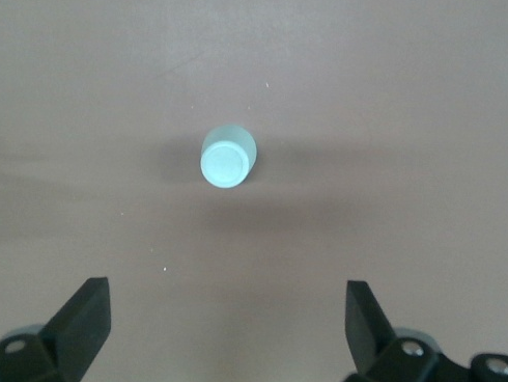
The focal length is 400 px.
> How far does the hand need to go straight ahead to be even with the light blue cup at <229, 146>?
302 mm.
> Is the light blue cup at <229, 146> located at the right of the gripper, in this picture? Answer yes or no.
No.
